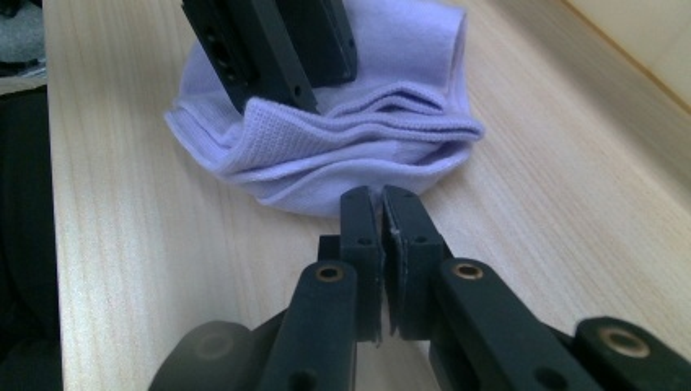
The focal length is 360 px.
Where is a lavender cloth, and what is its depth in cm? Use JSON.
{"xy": [395, 132], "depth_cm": 9.7}
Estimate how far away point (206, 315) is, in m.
0.107
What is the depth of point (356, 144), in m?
0.095
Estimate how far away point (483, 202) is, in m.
0.116
